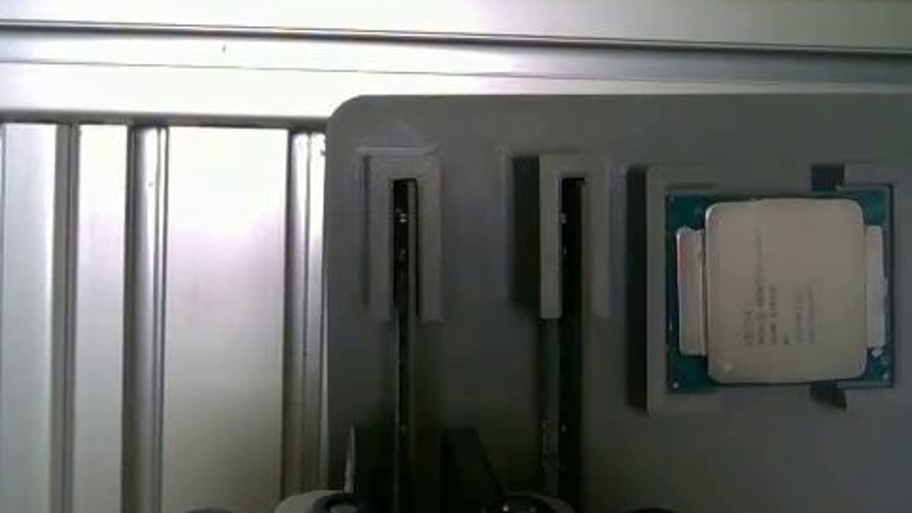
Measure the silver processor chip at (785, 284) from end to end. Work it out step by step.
Physical span ≈ 4.2 cm
Edge pixels: (784, 199), (788, 380)
Span in the image = √((788 - 784)² + (380 - 199)²) = 181 px
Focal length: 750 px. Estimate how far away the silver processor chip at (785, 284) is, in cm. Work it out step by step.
Depth = focal length · physical span / span in the image = 750 · 4.2 / 181 = 17.4 cm
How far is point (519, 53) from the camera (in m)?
0.19
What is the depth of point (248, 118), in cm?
18.6
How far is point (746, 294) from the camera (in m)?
0.17
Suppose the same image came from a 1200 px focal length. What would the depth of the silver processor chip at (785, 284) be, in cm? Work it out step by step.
Depth = focal length · physical span / span in the image = 1200 · 4.2 / 181 = 27.8 cm
